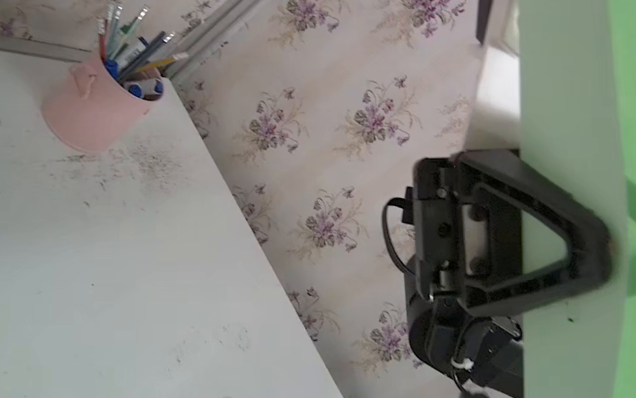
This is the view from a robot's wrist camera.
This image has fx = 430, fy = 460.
The surface at (433,46) is how far from the camera? I need it in cm. Roughly is fine. Leave out the unit.
73
Which one is more in the foreground, the surface at (96,221) or the surface at (267,339)?
surface at (96,221)
How long would a straight line from the surface at (267,339) to the surface at (228,325) be? I need it in cm. Roughly is fine. Leave out the unit.
8
I want the depth gap: how far behind the surface at (228,325) is the surface at (329,181)? I need it in cm. Roughly is fine. Leave out the unit.
17
